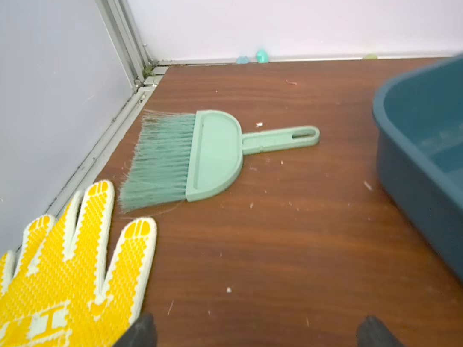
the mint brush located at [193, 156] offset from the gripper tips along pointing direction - 0.196 m
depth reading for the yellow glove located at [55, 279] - 0.217 m
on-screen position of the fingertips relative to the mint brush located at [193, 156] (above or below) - below
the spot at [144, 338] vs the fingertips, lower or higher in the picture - lower
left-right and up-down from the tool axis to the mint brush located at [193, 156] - left: 0.060 m, down: 0.041 m
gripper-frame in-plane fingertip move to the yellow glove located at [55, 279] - left: 0.149 m, down: 0.086 m
